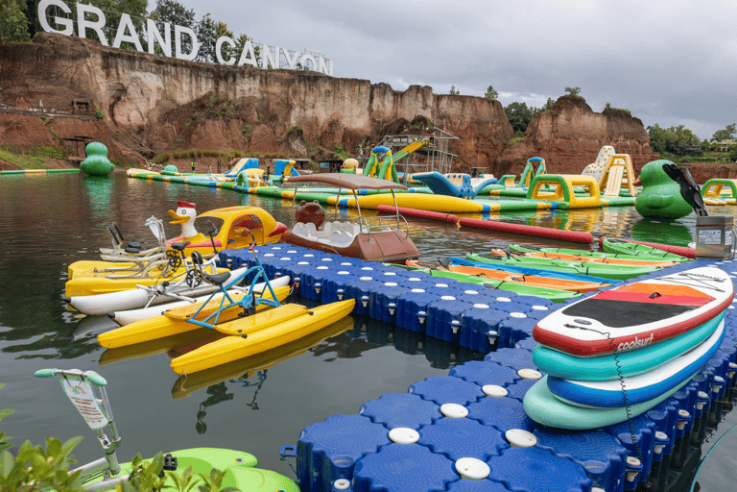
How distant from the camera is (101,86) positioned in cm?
4516

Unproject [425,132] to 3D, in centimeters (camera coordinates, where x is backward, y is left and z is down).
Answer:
(-5362, -652, -1298)

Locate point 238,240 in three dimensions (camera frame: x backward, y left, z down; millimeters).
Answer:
(-11109, 3075, -125)

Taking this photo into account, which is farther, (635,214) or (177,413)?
(635,214)

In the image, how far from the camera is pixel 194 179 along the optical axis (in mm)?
31688

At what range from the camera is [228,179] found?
33750 mm

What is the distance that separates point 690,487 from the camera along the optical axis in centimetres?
394

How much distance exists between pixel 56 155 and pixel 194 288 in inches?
1610

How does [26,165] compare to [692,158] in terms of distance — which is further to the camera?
[692,158]

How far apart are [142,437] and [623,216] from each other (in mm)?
23295

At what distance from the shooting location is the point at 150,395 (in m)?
5.20

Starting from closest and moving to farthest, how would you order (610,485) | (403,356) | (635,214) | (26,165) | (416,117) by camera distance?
1. (610,485)
2. (403,356)
3. (635,214)
4. (26,165)
5. (416,117)

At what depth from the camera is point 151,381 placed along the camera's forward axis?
5.51 meters

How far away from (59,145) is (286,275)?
136 ft

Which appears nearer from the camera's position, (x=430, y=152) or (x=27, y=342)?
(x=27, y=342)

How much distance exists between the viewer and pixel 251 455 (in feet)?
12.3

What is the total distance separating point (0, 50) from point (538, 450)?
5425 cm

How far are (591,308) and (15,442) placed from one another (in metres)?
5.26

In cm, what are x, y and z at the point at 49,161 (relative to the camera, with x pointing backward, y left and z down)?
(-3884, 2638, -694)

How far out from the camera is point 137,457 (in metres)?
1.95

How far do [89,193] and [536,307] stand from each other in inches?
931

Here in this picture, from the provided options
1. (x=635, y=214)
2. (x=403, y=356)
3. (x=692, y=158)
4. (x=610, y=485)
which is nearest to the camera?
(x=610, y=485)

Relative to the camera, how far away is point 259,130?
163 feet
